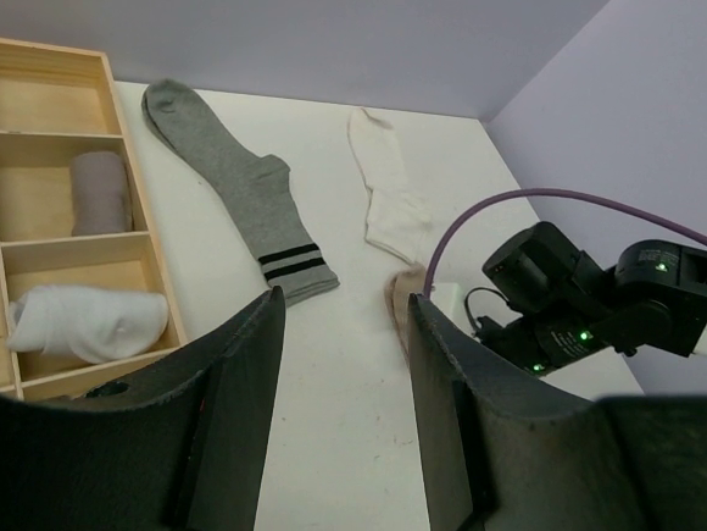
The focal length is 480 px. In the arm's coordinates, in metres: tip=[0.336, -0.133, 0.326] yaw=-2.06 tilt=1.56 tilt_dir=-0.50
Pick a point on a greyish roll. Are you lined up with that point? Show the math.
Greyish roll: at (99, 177)
Going straight down, the gripper lands at: (153, 488)
Error right in the image ≈ -0.120 m
Error up in the image ≈ 0.226 m
Image right, in the arm's axes = (cos(yaw), sin(yaw)) = (cos(-2.06), sin(-2.06)) = (-0.470, -0.883)
Image up, in the arm's axes = (-sin(yaw), cos(yaw)) = (0.883, -0.470)
Move = error right × image right + error up × image up = -0.120 × (-0.470, -0.883) + 0.226 × (0.883, -0.470) = (0.256, 0.000) m
Goal = tip + move = (0.336, -0.133) + (0.256, 0.000) = (0.592, -0.133) m
Distance to move = √(0.256² + 0.000²) = 0.256 m
Lined up (within 0.02 m)? 0.256 ≥ 0.02, so no
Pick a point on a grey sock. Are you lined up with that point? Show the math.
Grey sock: at (250, 181)
Going straight down, the gripper lands at: (153, 488)
Error right in the image ≈ 0.016 m
Error up in the image ≈ 0.326 m
Image right, in the arm's axes = (cos(yaw), sin(yaw)) = (cos(-2.06), sin(-2.06)) = (-0.470, -0.883)
Image up, in the arm's axes = (-sin(yaw), cos(yaw)) = (0.883, -0.470)
Move = error right × image right + error up × image up = 0.016 × (-0.470, -0.883) + 0.326 × (0.883, -0.470) = (0.280, -0.167) m
Goal = tip + move = (0.336, -0.133) + (0.280, -0.167) = (0.616, -0.300) m
Distance to move = √(0.280² + (-0.167)²) = 0.326 m
Lined up (within 0.02 m)? 0.326 ≥ 0.02, so no
